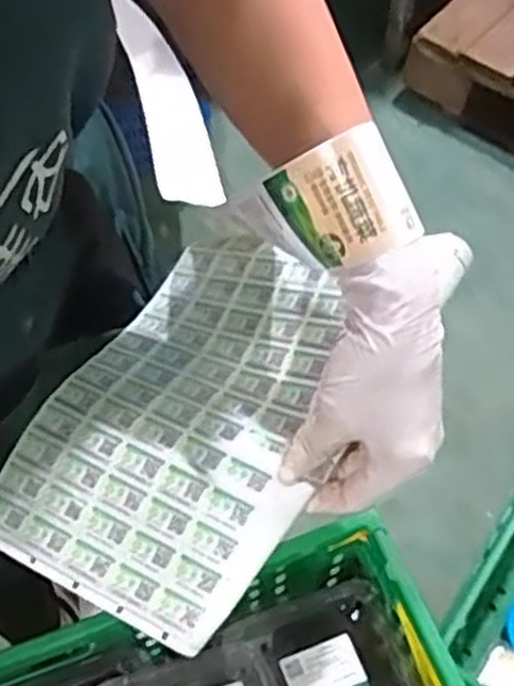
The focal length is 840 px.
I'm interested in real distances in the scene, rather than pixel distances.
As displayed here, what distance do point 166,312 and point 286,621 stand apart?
1.001ft

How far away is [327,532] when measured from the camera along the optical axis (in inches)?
24.22

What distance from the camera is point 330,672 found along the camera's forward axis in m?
0.608

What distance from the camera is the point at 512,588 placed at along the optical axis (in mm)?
1197

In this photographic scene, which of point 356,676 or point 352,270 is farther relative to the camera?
point 356,676

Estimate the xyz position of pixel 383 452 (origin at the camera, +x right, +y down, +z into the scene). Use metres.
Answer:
(0.062, 0.054, 0.415)

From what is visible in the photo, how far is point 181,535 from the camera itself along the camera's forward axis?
17.61 inches

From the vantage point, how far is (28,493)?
46.2 cm

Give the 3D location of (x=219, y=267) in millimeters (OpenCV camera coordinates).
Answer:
(-25, -50, 558)

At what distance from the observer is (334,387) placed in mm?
416

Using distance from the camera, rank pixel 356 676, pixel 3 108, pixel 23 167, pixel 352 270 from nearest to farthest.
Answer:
pixel 3 108, pixel 23 167, pixel 352 270, pixel 356 676

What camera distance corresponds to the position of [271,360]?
503 mm

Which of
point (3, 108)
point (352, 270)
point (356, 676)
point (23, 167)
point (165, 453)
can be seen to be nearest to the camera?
point (3, 108)

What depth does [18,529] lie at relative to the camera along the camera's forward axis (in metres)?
0.458

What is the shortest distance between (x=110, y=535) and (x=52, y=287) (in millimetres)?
149

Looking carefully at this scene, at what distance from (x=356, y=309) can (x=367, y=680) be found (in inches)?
12.98

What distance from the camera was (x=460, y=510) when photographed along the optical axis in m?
1.291

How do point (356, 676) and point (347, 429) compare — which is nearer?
point (347, 429)

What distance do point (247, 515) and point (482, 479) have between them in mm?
954

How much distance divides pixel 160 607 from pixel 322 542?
19.9cm

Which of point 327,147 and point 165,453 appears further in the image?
point 165,453

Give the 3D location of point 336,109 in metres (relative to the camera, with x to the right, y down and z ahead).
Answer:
(0.037, -0.111, 0.406)

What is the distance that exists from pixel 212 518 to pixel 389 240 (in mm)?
173
